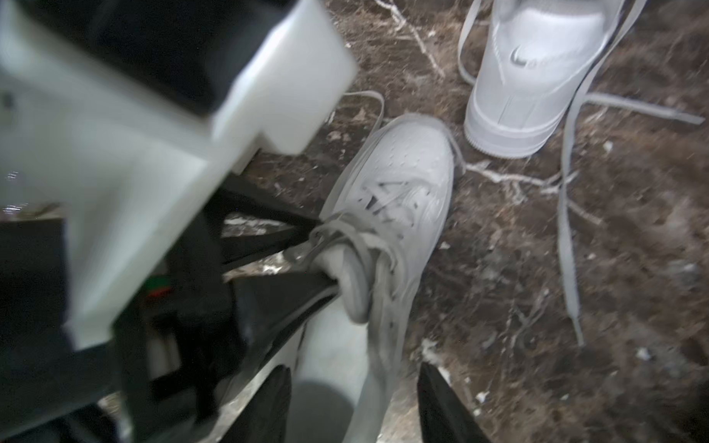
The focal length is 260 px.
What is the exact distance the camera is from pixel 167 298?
74 millimetres

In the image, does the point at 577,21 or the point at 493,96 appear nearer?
the point at 577,21

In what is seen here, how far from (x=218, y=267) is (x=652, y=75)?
38.1 cm

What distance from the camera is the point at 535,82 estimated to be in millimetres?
173

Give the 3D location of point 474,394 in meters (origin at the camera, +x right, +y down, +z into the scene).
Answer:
(0.092, 0.124, 0.198)

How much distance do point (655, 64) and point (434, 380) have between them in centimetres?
35.1

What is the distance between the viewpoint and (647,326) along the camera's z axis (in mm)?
190

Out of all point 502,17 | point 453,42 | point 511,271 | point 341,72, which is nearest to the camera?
point 341,72

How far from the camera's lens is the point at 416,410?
20.2 cm

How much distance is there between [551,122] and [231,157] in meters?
0.241

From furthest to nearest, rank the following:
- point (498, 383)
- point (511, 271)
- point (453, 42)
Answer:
point (453, 42)
point (511, 271)
point (498, 383)

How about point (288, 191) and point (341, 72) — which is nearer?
point (341, 72)

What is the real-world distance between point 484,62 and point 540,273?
16.2 centimetres

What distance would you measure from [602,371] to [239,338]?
249 mm

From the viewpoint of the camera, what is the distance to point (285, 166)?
295 mm

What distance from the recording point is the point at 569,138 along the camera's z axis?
240mm

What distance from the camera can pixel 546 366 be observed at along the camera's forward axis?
0.194 meters

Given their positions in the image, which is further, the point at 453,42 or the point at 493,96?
the point at 453,42

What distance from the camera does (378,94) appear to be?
298mm

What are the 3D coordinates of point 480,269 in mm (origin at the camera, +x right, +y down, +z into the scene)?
(108, 38, 223)

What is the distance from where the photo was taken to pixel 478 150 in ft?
0.840

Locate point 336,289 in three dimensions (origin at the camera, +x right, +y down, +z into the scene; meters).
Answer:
(-0.009, 0.031, 0.126)

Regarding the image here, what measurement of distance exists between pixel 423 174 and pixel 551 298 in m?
0.138
